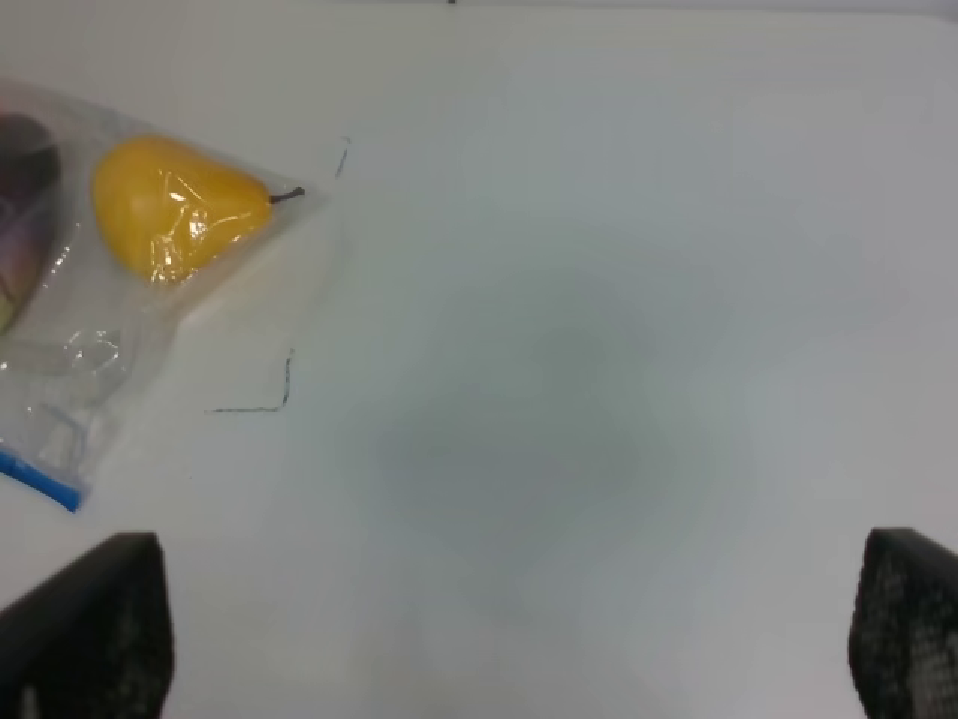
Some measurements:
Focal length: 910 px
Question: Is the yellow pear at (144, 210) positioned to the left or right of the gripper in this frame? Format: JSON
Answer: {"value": "left"}

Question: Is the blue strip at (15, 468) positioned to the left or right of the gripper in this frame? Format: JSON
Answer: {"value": "left"}

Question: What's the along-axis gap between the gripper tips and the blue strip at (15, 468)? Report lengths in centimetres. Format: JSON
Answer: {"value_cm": 29.5}

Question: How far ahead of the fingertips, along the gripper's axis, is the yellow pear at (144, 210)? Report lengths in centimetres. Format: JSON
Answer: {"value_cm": 39.4}

